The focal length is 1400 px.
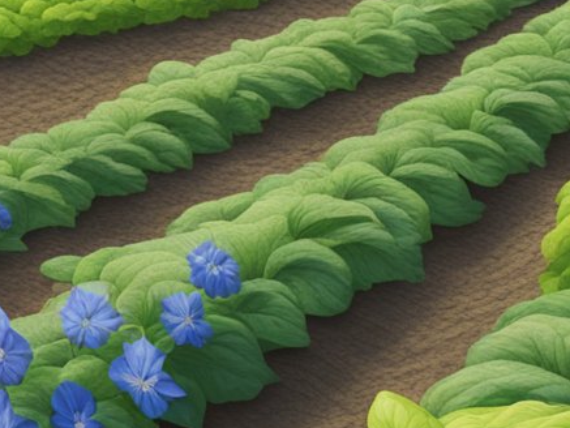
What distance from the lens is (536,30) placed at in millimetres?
8495

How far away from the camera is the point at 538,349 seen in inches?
147

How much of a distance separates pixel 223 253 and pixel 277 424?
1.66 ft

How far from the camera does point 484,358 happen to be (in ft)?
12.2

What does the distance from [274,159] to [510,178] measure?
3.42 ft

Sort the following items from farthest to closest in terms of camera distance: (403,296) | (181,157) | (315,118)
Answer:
(315,118)
(181,157)
(403,296)

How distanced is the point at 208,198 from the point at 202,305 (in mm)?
2024

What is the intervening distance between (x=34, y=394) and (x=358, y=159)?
231cm

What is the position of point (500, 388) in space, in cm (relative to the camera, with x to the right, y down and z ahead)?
(50, 41, 348)

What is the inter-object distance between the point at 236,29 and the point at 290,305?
541cm

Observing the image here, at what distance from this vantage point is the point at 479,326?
470 centimetres

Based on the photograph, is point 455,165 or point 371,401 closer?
point 371,401

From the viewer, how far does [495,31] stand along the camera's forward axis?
9.80 m

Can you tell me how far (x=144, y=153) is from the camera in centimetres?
600

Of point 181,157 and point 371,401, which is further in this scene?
point 181,157

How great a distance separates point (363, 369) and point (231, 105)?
8.75ft

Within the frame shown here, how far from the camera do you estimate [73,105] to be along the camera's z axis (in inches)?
292

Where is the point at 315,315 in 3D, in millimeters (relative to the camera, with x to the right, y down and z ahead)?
(91, 322, 4586)

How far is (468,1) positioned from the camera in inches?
373

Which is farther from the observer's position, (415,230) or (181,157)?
(181,157)

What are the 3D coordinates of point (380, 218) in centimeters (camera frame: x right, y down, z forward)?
(33, 1, 506)

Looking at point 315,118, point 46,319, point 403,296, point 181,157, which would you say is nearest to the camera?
point 46,319

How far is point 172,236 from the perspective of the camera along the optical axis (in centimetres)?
465
